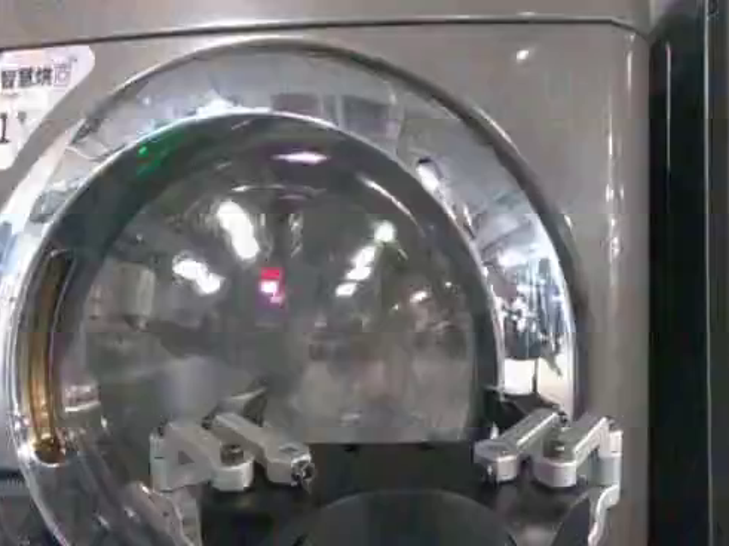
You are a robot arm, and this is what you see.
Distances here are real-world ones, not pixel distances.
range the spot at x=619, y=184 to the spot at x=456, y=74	175 mm.
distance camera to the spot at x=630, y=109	434 mm.
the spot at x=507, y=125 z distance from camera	447 mm.
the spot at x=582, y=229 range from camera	429 mm.
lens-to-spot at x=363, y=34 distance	478 mm.
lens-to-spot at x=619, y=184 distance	426 mm.
